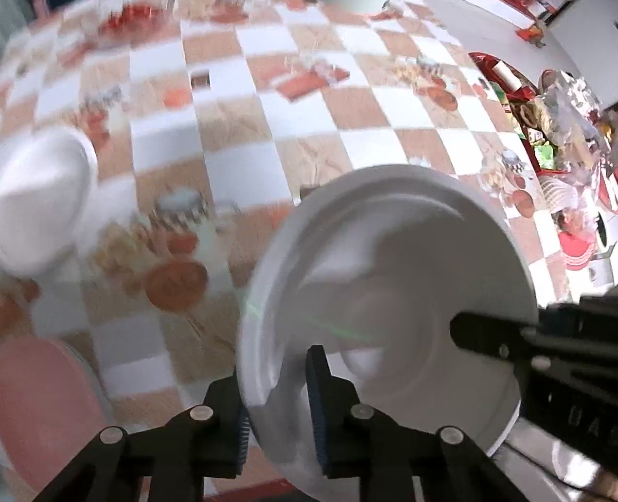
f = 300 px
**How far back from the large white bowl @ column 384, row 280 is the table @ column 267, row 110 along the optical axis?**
128 mm

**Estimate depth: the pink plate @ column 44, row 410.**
143 mm

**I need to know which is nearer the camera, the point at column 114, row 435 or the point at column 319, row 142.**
The point at column 114, row 435

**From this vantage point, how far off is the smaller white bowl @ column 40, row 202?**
194 mm

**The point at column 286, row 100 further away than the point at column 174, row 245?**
Yes

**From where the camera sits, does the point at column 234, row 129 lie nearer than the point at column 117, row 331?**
No

